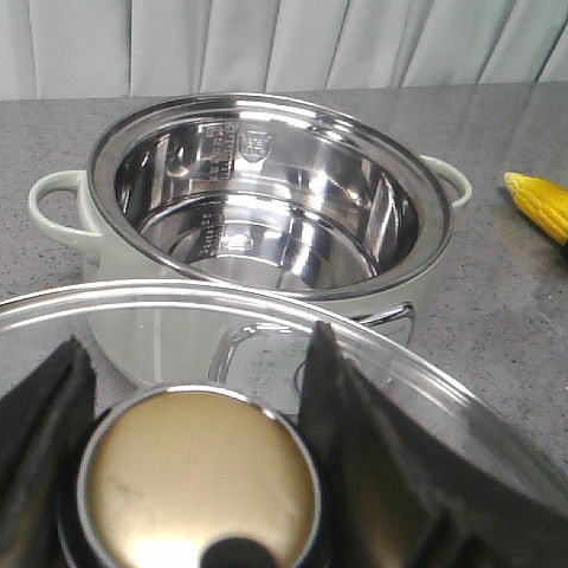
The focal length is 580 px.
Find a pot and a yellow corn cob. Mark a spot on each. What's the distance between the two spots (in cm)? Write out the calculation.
Pot: at (260, 192), depth ≈ 48.3 cm
Yellow corn cob: at (549, 204), depth ≈ 58.7 cm
Gap across the image ≈ 29.8 cm
Depth gap = 58.7 - 48.3 = 10.4 cm
Straight-line distance = √(gap across the image² + depth gap²) = √(29.8² + 10.4²) = 31.6 cm
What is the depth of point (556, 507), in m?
0.141
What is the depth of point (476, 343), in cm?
47.2
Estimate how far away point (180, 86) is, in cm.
76.5
